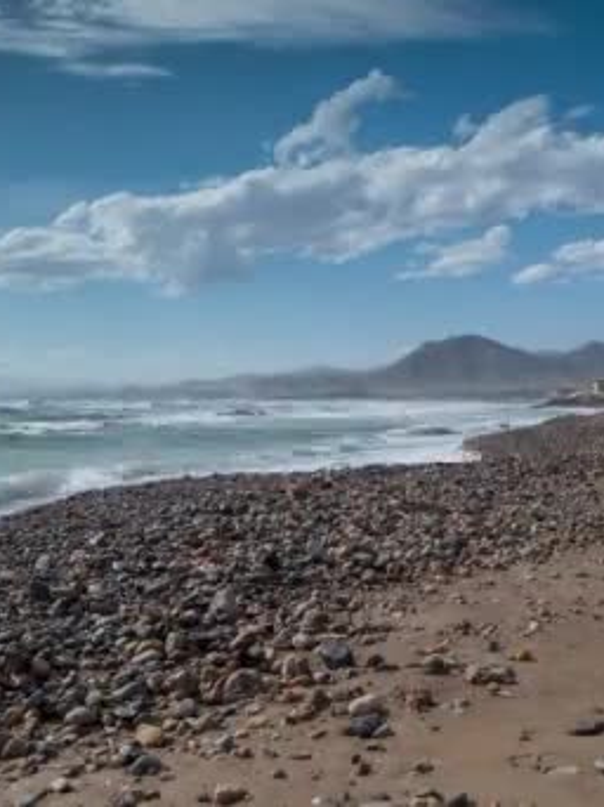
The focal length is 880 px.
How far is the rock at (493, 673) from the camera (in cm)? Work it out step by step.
Opposite edges: (464, 674), (516, 675)
True span ≈ 30.2 cm
Span in the image = √((516 − 464)² + (675 − 674)²) = 52 px
Distance from the camera = focal length × true span / span in the image = 880 × 30.2 / 52 = 511.1 cm
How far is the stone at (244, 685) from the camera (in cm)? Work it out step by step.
Opposite edges: (221, 685), (263, 685)
True span ≈ 24.0 cm
Span in the image = 263 − 221 = 42 px
Distance from the camera = focal length × true span / span in the image = 880 × 24.0 / 42 = 502.9 cm
